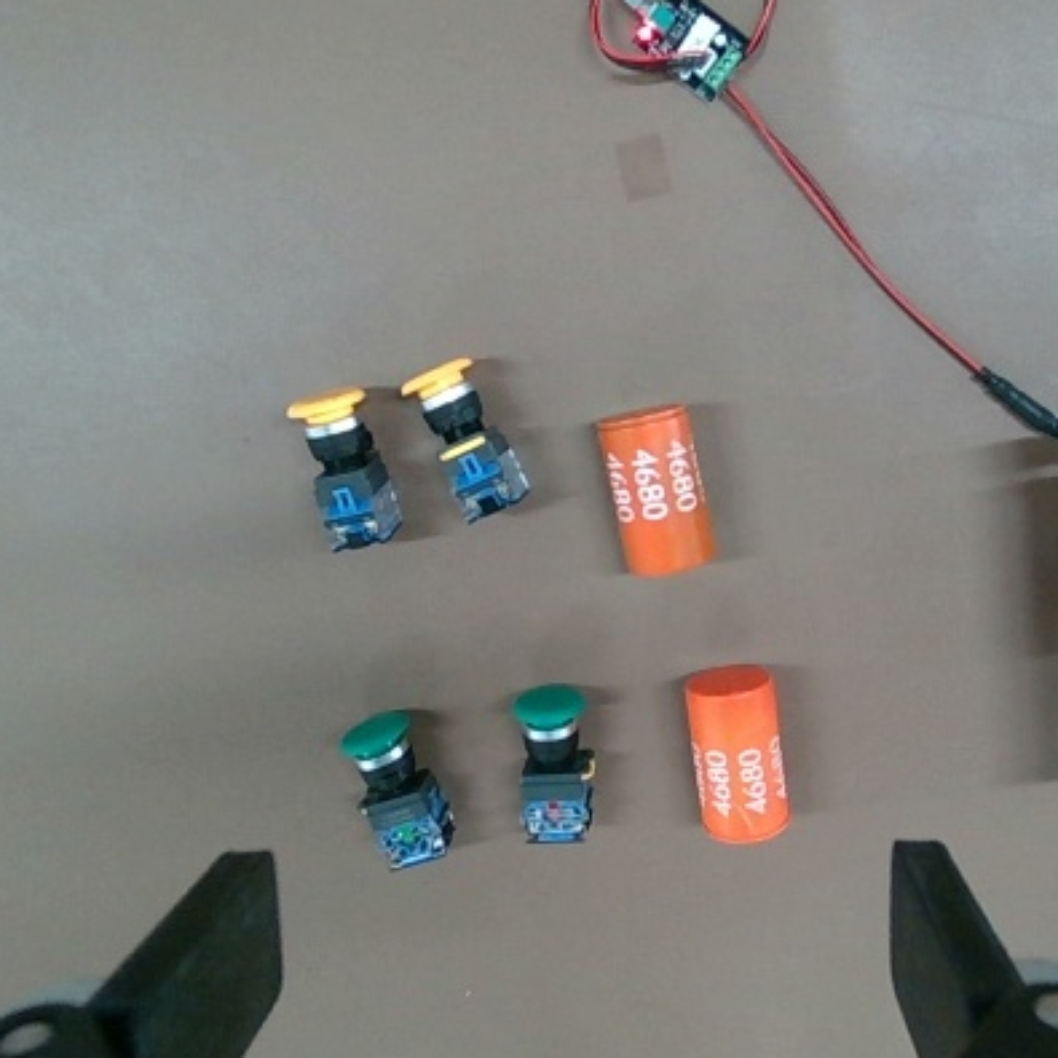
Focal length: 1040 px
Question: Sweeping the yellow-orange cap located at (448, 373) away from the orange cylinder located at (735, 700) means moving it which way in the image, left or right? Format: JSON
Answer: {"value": "left"}

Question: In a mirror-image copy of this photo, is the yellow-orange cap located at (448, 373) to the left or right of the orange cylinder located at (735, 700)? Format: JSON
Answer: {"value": "right"}

